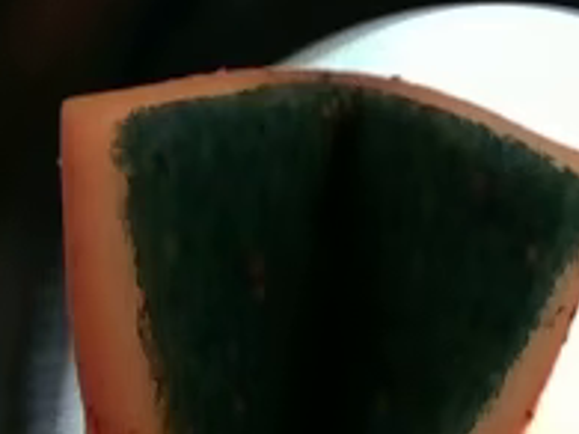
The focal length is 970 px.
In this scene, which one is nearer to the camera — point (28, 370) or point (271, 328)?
point (271, 328)

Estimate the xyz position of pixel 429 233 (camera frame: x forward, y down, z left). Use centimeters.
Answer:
(8.6, 0.1, -1.2)

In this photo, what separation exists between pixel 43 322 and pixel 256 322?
0.12 m

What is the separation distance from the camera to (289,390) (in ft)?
0.28

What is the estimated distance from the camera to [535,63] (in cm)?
23.4

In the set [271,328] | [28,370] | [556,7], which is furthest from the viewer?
[556,7]

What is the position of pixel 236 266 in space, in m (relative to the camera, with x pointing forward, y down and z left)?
(0.085, 0.004, 0.005)

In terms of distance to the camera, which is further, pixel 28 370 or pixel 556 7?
pixel 556 7

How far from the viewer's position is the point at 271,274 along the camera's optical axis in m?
0.09

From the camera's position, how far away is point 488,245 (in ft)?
0.28

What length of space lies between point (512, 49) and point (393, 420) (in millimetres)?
164

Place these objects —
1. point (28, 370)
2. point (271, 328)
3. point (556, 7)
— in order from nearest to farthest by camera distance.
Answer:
point (271, 328) → point (28, 370) → point (556, 7)

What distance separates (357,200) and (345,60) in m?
0.14

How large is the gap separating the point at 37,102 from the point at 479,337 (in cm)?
13.5

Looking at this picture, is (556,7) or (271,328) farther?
(556,7)

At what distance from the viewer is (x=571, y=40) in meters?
0.24

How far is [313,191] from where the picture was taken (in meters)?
0.09

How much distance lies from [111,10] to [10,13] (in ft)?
0.07

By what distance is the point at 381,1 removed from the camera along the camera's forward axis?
0.728 ft

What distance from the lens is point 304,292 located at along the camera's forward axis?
0.282 feet

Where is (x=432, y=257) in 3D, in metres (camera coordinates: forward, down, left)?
(0.086, 0.004, -0.013)

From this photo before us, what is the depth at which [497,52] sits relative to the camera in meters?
0.23
